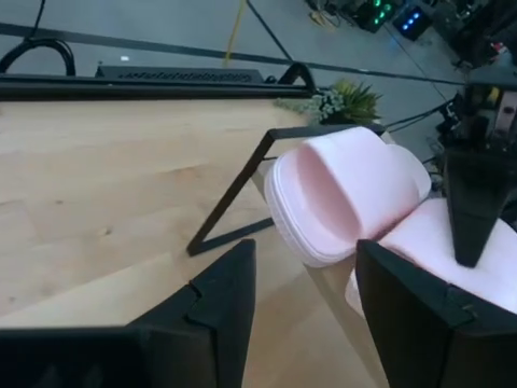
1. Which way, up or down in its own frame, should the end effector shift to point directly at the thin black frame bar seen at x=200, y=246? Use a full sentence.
To aim directly at the thin black frame bar seen at x=200, y=246, the end effector must shift, in its own frame, down.
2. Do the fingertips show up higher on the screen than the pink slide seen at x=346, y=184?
No.
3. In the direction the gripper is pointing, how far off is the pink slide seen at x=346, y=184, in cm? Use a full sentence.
Only counting the approach direction, the pink slide seen at x=346, y=184 is forward of the fingertip plane by 16.3 centimeters.
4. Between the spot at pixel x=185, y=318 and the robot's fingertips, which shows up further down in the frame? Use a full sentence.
In the frame, the spot at pixel x=185, y=318 appears further down.
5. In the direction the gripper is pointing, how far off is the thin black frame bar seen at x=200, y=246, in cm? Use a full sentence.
Only counting the approach direction, the thin black frame bar seen at x=200, y=246 is forward of the fingertip plane by 25.1 centimeters.
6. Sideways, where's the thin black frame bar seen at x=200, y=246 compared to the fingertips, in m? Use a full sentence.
Measured sideways from the fingers, the position of the thin black frame bar seen at x=200, y=246 is 0.098 meters to the left.
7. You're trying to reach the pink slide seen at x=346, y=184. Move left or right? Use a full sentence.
The pink slide seen at x=346, y=184 is positioned to the gripper's right.
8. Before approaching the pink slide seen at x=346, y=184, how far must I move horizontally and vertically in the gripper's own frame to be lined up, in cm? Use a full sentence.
To center the pink slide seen at x=346, y=184 on the tool axis, the gripper moves 4.2 centimeters to the right and 2.9 centimeters down.
